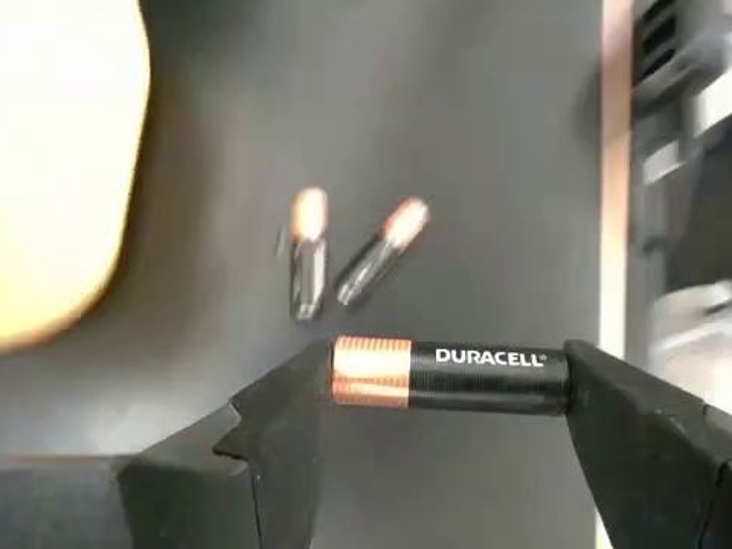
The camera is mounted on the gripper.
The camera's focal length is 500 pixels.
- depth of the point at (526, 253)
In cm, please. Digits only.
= 25.4
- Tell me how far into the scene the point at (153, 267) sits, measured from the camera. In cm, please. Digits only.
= 22.8
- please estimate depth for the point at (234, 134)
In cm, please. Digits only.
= 24.8
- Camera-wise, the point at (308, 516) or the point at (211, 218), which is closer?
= point at (308, 516)
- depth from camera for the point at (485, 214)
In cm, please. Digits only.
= 25.6
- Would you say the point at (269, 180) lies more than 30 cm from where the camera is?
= no
